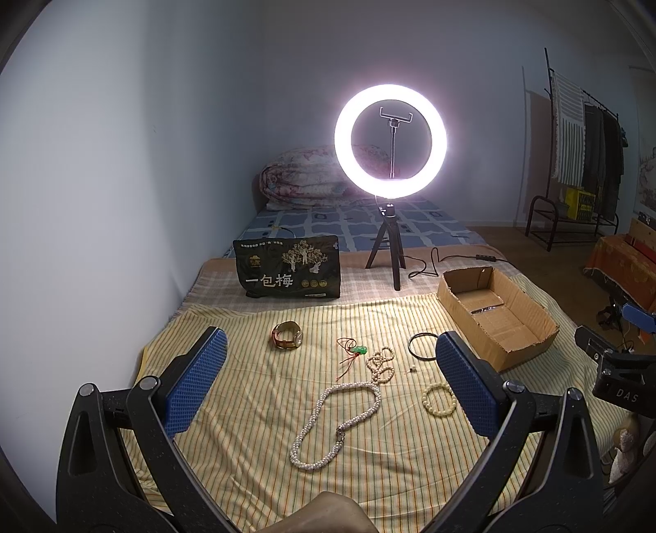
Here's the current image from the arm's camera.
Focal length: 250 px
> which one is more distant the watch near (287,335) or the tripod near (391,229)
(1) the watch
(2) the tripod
(2)
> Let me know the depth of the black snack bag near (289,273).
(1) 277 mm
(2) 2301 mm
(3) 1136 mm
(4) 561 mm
(4)
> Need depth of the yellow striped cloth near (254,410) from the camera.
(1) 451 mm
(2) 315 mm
(2)
